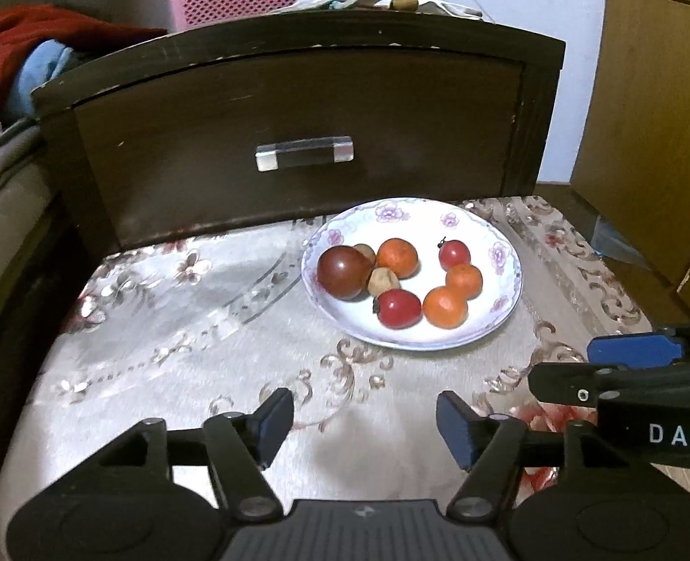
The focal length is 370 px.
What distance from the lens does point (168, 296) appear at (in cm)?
31.9

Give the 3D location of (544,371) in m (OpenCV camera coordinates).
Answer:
(0.092, 0.041, 0.148)

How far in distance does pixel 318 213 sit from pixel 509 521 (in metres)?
0.359

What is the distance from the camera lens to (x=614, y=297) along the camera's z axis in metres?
0.288

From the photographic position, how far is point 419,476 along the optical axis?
0.199m

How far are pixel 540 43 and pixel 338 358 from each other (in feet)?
1.186

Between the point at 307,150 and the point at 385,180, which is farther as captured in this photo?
the point at 385,180

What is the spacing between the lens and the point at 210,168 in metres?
0.332

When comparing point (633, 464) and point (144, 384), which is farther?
point (144, 384)

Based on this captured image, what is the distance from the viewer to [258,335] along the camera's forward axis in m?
0.287

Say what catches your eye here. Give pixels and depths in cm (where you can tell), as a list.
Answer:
- wooden cabinet (672, 117)
- white floral plate (480, 236): 32.4 cm
- large dark red tomato (344, 271): 26.8 cm

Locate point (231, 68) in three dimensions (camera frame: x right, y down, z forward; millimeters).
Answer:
(-100, -186, 272)

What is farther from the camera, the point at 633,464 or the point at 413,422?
the point at 413,422

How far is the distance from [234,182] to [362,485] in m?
0.292

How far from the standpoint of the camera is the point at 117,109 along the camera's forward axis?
0.882 feet

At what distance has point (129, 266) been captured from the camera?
1.136 ft

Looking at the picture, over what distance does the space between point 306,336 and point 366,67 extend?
240 mm

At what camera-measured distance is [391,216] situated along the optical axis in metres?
0.356
